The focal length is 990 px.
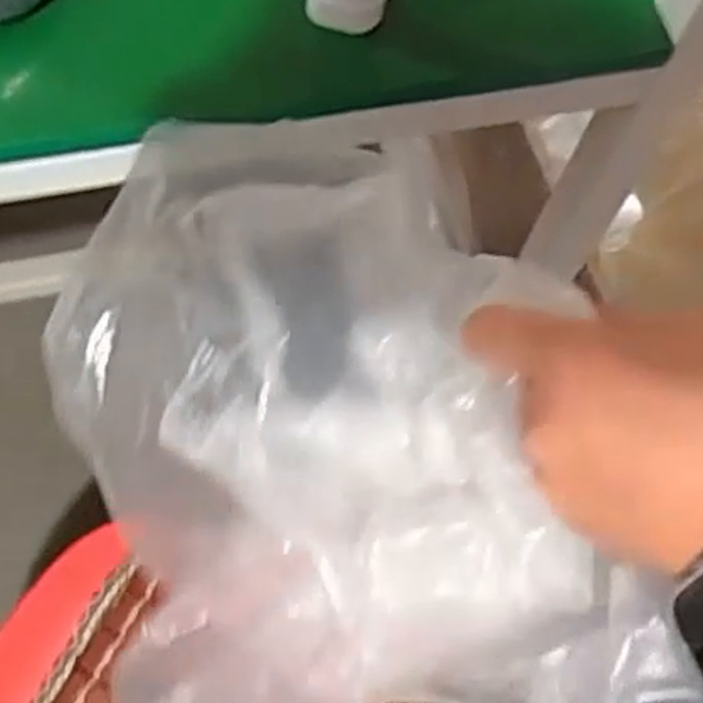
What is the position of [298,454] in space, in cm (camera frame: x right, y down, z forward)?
(-1.9, 3.6, 36.4)

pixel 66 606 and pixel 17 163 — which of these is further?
pixel 66 606

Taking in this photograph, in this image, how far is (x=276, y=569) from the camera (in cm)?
35.5

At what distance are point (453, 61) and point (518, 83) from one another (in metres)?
0.042

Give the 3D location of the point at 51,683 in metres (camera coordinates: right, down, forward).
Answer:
(-0.209, 0.228, 0.714)

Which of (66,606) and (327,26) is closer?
(327,26)

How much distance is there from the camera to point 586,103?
2.049 ft

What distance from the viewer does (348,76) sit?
56.9 cm

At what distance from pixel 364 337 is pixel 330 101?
0.248 metres

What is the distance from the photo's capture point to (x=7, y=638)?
2.549 feet

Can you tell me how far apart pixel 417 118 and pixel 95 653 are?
1.414 ft

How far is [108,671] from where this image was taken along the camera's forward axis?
0.701m

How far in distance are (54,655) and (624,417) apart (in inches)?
23.51

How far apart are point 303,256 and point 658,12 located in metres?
0.340

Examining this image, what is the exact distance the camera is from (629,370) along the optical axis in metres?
0.277

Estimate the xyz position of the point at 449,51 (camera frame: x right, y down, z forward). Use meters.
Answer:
(0.059, -0.181, 0.582)

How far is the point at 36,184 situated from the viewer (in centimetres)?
56.3

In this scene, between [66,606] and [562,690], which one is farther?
[66,606]

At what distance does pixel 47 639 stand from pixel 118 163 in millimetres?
388

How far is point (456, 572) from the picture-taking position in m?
0.321

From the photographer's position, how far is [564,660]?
322mm

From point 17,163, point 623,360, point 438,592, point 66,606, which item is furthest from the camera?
point 66,606

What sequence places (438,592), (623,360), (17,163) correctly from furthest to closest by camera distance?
(17,163), (438,592), (623,360)
